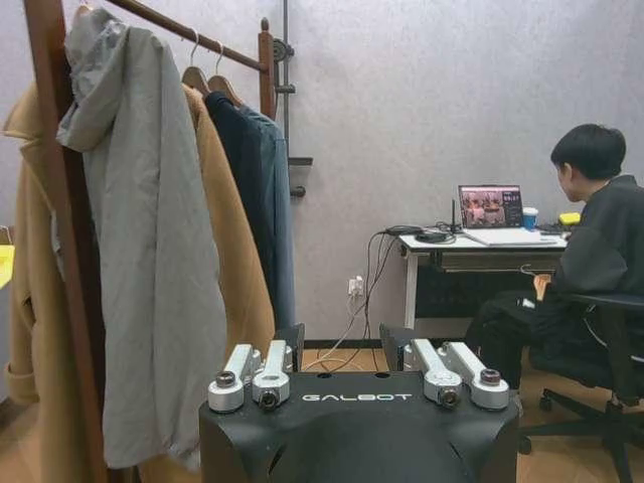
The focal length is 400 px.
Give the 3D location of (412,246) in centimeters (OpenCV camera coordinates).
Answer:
(39.5, -0.4, 178.9)

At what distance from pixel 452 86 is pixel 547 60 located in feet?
1.739

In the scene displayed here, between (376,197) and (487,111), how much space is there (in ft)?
2.498

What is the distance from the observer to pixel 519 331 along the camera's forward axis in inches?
58.30

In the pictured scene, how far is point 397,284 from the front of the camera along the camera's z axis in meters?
2.341

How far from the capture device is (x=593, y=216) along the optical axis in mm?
1209

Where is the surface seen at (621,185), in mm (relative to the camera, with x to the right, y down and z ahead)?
(929, -192, 1230)

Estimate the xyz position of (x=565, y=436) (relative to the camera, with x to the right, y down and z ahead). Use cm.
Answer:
(100.2, 79.0, 163.8)

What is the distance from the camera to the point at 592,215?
1212 millimetres

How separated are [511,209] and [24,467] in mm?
2392

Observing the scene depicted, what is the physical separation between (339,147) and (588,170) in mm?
1205

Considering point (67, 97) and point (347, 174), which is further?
point (347, 174)

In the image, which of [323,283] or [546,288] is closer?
[546,288]

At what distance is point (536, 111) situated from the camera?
7.107 ft

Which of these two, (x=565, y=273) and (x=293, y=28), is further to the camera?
(x=293, y=28)

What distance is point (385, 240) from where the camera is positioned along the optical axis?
2.281 m

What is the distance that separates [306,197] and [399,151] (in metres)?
0.577

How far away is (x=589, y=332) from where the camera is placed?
137.5 centimetres

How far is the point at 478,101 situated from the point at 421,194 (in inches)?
23.05

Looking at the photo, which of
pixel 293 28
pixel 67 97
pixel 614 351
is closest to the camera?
pixel 67 97

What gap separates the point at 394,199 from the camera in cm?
224.1

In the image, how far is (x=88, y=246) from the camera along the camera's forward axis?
689 millimetres

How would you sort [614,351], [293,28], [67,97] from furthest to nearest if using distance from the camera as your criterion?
[293,28], [614,351], [67,97]
